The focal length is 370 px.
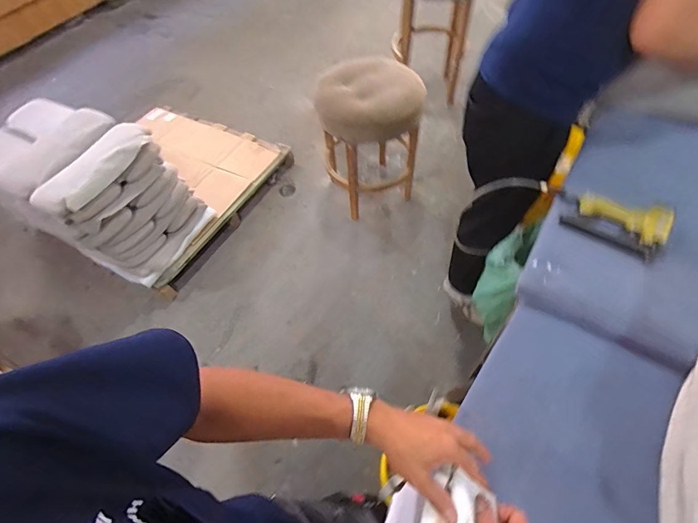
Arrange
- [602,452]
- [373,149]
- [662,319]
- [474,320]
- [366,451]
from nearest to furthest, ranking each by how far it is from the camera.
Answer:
1. [602,452]
2. [662,319]
3. [366,451]
4. [474,320]
5. [373,149]

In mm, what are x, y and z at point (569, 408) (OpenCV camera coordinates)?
(383, 255, 650)

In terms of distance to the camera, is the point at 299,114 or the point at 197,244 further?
the point at 299,114

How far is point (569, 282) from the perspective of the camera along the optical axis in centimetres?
76.8

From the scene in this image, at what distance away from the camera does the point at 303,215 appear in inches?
79.87

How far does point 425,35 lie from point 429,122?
0.553 metres

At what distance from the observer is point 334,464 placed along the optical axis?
1320mm

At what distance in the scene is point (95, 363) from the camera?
0.899ft

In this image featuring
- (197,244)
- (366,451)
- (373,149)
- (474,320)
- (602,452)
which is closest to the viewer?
(602,452)

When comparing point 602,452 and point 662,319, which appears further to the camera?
point 662,319

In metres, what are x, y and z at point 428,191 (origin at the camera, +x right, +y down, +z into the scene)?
(0.424, -0.372, 1.991)

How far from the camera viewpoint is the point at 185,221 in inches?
67.93

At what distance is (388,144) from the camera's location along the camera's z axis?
2.246m

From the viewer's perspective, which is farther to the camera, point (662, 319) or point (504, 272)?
point (504, 272)

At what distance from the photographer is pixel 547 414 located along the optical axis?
652 mm

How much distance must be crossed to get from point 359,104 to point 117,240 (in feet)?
3.583

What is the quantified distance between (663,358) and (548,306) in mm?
197

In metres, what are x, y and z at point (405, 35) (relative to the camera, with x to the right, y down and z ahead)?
(0.314, -1.248, 2.062)

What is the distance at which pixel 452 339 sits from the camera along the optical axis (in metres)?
1.536

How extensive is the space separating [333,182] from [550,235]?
4.662 ft

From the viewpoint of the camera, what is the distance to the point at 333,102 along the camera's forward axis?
57.84 inches

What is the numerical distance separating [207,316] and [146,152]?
0.757 meters

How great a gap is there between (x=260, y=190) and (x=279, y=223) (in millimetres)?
209
